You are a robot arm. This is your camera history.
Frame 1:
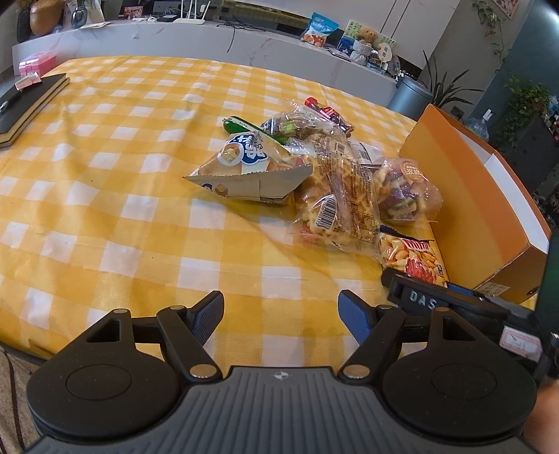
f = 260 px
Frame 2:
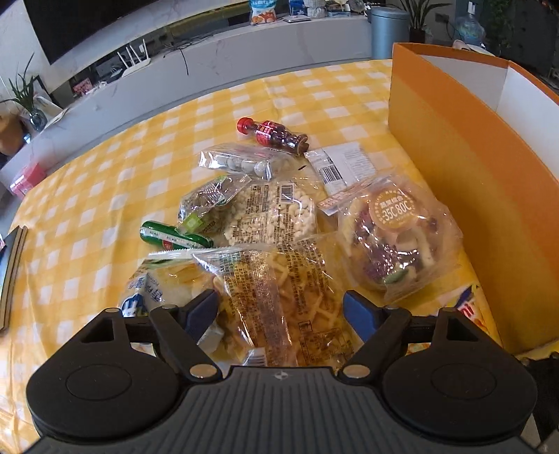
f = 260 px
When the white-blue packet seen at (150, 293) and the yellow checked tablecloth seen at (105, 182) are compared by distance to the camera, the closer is the white-blue packet.
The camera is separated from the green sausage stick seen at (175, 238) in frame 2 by 0.21 m.
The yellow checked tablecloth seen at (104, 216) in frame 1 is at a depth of 0.18 m.
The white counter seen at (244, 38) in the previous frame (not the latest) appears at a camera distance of 1.24 m.
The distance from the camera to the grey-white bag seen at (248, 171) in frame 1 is 0.20 m.
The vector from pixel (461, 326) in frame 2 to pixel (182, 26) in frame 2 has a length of 1.88 m.
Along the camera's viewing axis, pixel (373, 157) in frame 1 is 0.35 m out.
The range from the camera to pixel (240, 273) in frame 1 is 0.19 m.
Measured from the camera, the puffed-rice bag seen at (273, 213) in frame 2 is 0.21 m away.
